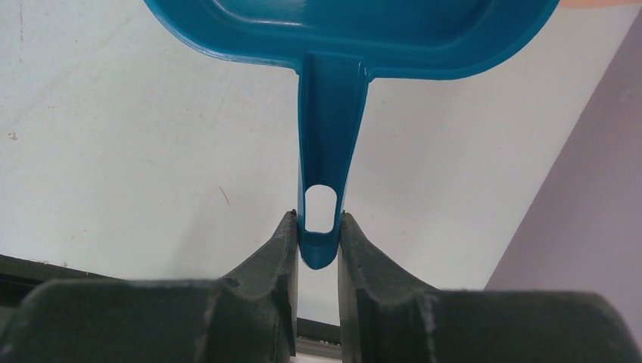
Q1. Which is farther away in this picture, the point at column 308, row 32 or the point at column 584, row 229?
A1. The point at column 584, row 229

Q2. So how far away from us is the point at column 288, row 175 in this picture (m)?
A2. 0.237 metres

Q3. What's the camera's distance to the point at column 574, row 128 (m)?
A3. 0.319 metres

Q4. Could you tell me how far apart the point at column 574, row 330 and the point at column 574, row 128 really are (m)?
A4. 0.371 metres

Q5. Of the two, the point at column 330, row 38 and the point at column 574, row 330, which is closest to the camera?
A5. The point at column 574, row 330

